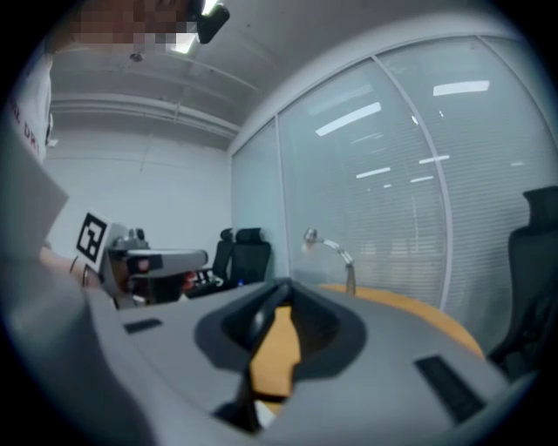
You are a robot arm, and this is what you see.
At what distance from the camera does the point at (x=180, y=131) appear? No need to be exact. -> 1623 millimetres
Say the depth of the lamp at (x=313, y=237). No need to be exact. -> 524 millimetres
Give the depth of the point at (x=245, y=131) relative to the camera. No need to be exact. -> 1724 millimetres
